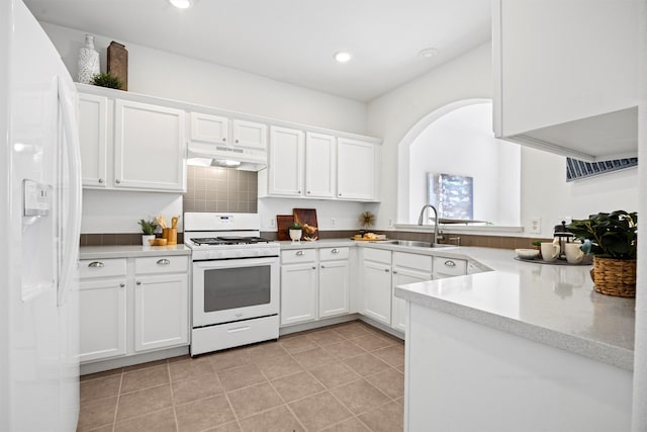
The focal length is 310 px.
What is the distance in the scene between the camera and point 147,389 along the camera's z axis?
82.3 inches

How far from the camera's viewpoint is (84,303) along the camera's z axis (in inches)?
86.3

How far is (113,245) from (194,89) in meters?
1.71

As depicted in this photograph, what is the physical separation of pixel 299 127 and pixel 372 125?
1267mm

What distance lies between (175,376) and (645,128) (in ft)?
8.87

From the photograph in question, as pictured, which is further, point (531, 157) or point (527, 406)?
point (531, 157)

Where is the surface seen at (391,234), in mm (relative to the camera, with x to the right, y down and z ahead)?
(842, 224, 3836)

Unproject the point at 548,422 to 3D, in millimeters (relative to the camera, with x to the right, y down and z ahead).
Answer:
(514, 471, 710)

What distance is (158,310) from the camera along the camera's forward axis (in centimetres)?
244

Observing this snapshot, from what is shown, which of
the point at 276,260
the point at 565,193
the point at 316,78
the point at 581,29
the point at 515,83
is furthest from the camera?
the point at 316,78

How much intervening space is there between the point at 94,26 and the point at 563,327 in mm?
3681

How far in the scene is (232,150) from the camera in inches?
119

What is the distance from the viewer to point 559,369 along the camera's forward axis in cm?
70

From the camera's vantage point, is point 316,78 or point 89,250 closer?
point 89,250

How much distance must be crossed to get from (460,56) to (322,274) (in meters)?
2.56

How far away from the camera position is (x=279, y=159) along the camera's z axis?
331cm

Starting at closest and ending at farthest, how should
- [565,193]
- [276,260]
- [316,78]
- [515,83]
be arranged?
[515,83]
[565,193]
[276,260]
[316,78]

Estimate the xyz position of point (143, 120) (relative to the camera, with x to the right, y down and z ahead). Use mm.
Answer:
(-1546, -814, 2664)

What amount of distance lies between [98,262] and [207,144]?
134 cm

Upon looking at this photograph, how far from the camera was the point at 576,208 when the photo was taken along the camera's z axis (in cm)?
221

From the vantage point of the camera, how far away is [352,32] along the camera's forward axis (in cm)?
271

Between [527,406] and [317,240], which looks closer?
[527,406]

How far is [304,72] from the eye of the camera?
347 cm
